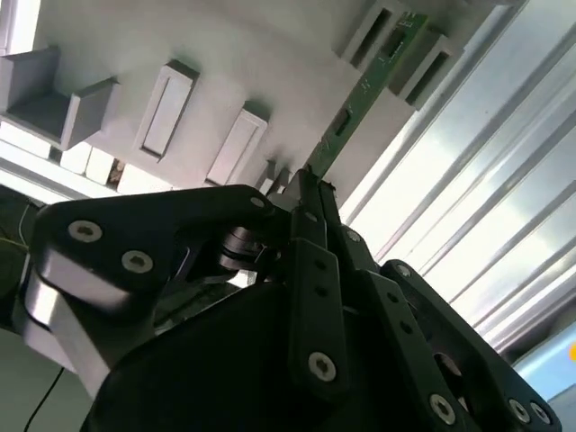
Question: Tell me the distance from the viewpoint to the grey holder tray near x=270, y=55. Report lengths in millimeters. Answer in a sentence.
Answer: In this image, the depth of the grey holder tray near x=270, y=55 is roughly 198 millimeters.

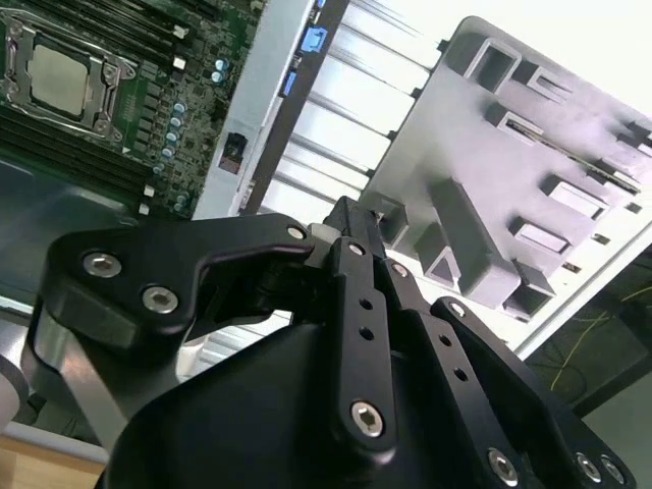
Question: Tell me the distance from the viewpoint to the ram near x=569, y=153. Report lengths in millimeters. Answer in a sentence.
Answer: In this image, the depth of the ram near x=569, y=153 is roughly 344 millimeters.

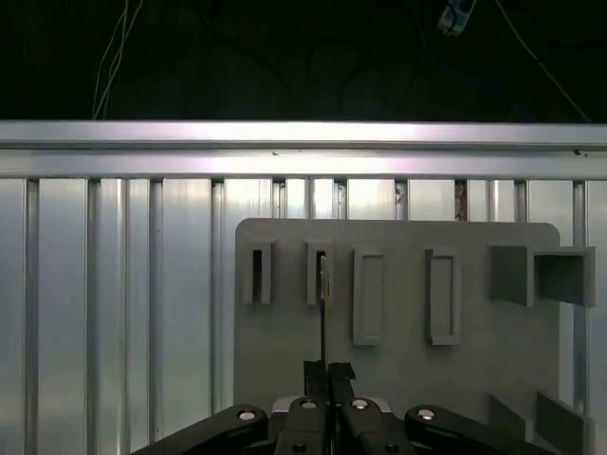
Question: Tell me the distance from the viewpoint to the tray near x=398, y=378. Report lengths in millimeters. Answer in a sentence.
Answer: In this image, the depth of the tray near x=398, y=378 is roughly 235 millimeters.

